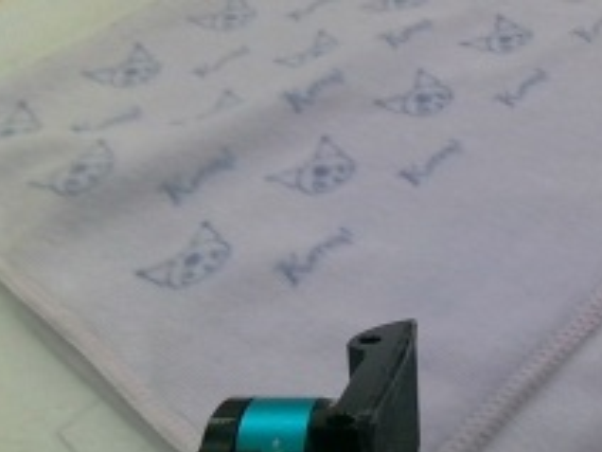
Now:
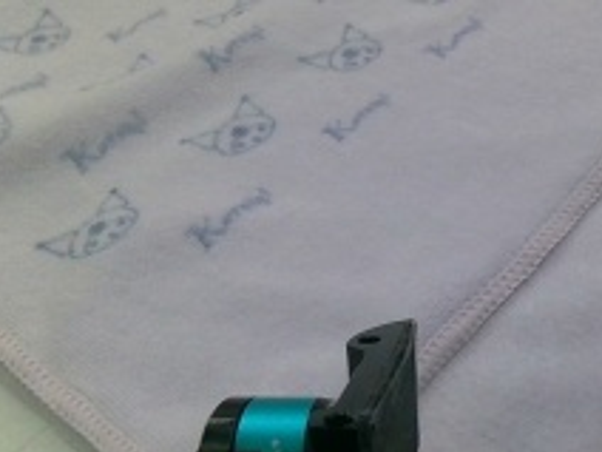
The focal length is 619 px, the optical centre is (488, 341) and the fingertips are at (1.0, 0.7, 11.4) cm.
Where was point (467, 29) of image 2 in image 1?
[533, 80]
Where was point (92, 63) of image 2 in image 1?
[181, 98]
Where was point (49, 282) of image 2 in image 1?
[150, 310]
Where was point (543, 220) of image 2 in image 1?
out of view
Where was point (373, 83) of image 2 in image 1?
[445, 130]
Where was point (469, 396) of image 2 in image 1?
[541, 439]
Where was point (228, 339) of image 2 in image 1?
[315, 373]
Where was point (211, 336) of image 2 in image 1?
[300, 369]
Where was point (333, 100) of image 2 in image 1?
[408, 145]
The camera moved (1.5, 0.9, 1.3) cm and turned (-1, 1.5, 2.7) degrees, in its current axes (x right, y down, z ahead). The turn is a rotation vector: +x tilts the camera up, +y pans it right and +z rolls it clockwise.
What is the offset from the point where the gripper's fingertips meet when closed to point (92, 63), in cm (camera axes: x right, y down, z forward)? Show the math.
Match in image 1: (181, 98)
Lens distortion: small
With the camera's turn undone = (181, 98) rotated by (1, -1.5, -2.7) degrees = (147, 97)
Parallax in x = 147 - 92 = 55 px
Pixels from centre = 147 - 488 = -341 px
Depth = (focal length * move right - pixels from centre * move ahead) / parallax = (619 * 1.5 - (-341) * 1.3) / 55 = (928.5 - (-443.3)) / 55 = 1371.8 / 55 = 24.9 cm
Right of the camera ≈ -16.2 cm
Down from the camera ≈ -11.3 cm
Offset = (right, down, depth) - fingertips = (-16.2, -11.3, 24.9) - (1.0, 0.7, 11.4) = (-17.2, -12.0, 13.5) cm
Between the fingers? no
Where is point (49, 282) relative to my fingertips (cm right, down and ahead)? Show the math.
Match in image 1: (150, 310)
Lens distortion: small
With the camera's turn undone = (150, 310) rotated by (1, -1.5, -2.7) degrees = (127, 315)
Parallax in x = 127 - 49 = 78 px
Pixels from centre = 127 - 488 = -361 px
Depth = (focal length * move right - pixels from centre * move ahead) / parallax = (619 * 1.5 - (-361) * 1.3) / 78 = (928.5 - (-469.3)) / 78 = 1397.8 / 78 = 17.9 cm
Right of the camera ≈ -12.9 cm
Down from the camera ≈ -1.7 cm
Offset = (right, down, depth) - fingertips = (-12.9, -1.7, 17.9) - (1.0, 0.7, 11.4) = (-13.9, -2.4, 6.5) cm
Between the fingers? no
